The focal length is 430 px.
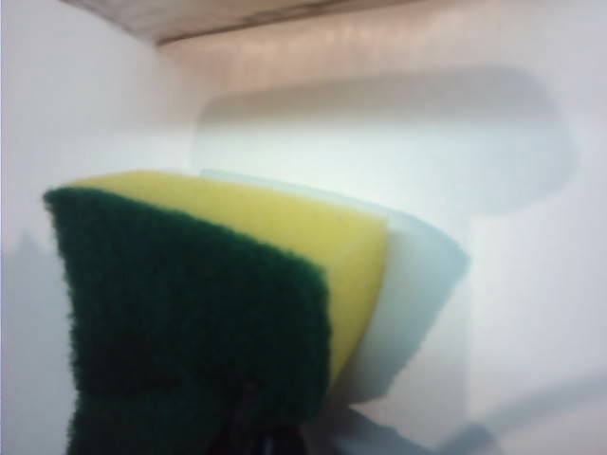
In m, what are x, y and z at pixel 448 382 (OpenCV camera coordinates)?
(0.026, 0.029, 0.080)

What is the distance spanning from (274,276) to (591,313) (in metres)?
0.053

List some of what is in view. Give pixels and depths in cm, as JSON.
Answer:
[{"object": "sponge", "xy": [218, 302], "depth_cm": 9.1}]

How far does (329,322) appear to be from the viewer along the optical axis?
0.084m

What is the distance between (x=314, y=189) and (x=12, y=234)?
164mm

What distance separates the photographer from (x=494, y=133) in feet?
0.244

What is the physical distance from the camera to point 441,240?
80 mm

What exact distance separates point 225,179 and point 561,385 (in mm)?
85

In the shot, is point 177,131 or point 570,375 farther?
point 177,131

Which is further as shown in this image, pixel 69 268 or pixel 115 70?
pixel 115 70

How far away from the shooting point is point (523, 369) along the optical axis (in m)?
0.072

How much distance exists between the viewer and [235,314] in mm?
90

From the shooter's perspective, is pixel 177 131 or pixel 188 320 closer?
pixel 188 320

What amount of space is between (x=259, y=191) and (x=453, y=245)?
4.8 cm

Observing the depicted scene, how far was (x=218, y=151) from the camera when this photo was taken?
11.4 centimetres

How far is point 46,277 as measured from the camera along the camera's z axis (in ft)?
0.569

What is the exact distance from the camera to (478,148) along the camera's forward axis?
2.99 inches

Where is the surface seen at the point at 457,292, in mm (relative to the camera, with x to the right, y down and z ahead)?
(27, 12, 78)
